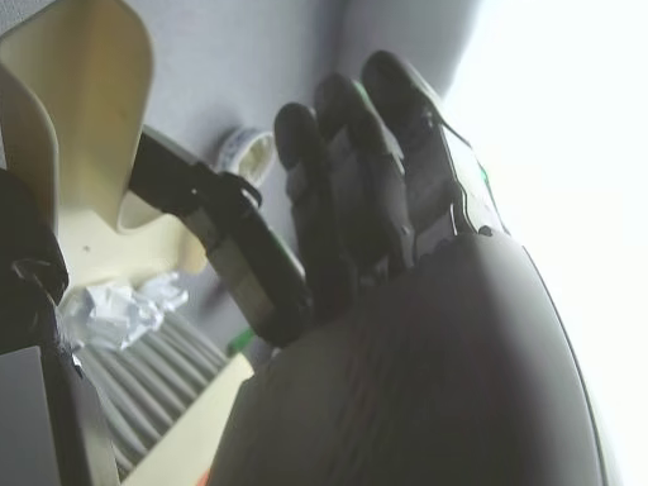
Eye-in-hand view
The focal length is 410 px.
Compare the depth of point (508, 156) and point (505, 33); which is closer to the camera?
point (505, 33)
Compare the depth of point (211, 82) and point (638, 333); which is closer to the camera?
point (211, 82)
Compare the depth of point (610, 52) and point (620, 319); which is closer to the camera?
point (610, 52)
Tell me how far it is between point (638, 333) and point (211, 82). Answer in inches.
approx. 17 in
